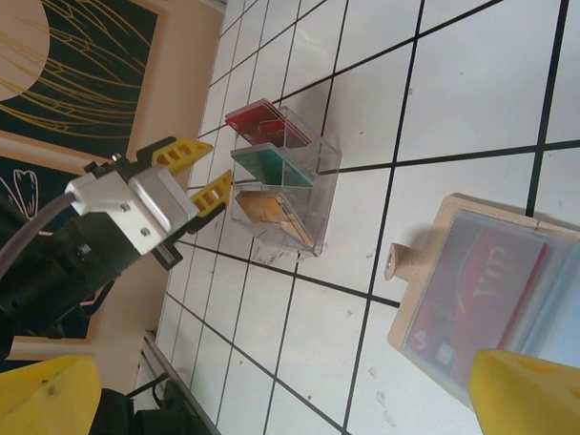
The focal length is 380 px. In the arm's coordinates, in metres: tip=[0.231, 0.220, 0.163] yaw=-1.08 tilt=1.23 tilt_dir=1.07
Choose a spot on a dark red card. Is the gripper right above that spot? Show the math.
Dark red card: at (475, 286)
Going straight down, the gripper lands at: (568, 385)
Offset right in the image ≈ -0.026 m
Offset up in the image ≈ 0.051 m
Image right, in the arm's axes = (cos(yaw), sin(yaw)) = (cos(-1.08), sin(-1.08)) = (0.471, -0.882)
Image up, in the arm's axes = (-sin(yaw), cos(yaw)) = (0.882, 0.471)
Move = offset right × image right + offset up × image up = -0.026 × (0.471, -0.882) + 0.051 × (0.882, 0.471) = (0.033, 0.047) m
Goal = tip + move = (0.231, 0.220) + (0.033, 0.047) = (0.264, 0.267) m
Distance to move = √(0.033² + 0.047²) = 0.057 m
Lined up (within 0.02 m)? 0.057 ≥ 0.02, so no
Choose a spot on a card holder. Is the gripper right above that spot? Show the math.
Card holder: at (417, 319)
Going straight down, the gripper lands at: (568, 385)
Offset right in the image ≈ -0.067 m
Offset up in the image ≈ 0.042 m
Image right, in the arm's axes = (cos(yaw), sin(yaw)) = (cos(-1.08), sin(-1.08)) = (0.471, -0.882)
Image up, in the arm's axes = (-sin(yaw), cos(yaw)) = (0.882, 0.471)
Move = offset right × image right + offset up × image up = -0.067 × (0.471, -0.882) + 0.042 × (0.882, 0.471) = (0.005, 0.079) m
Goal = tip + move = (0.231, 0.220) + (0.005, 0.079) = (0.236, 0.299) m
Distance to move = √(0.005² + 0.079²) = 0.079 m
Lined up (within 0.02 m)? 0.079 ≥ 0.02, so no
